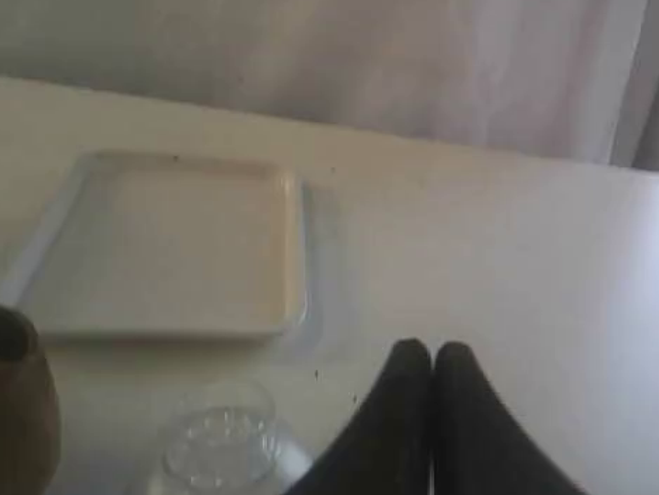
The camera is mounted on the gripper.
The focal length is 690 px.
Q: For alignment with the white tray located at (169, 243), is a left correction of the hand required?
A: yes
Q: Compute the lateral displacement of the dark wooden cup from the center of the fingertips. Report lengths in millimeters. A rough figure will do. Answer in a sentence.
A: It's 161 mm to the left.
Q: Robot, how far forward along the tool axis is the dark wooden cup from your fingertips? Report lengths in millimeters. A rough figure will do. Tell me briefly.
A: Roughly 129 mm ahead of the tips.
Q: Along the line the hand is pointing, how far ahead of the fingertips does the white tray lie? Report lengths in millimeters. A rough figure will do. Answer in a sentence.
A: It's 367 mm.
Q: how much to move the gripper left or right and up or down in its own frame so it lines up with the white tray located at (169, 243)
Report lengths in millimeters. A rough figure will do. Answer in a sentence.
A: Move 182 mm to the left and 114 mm down.
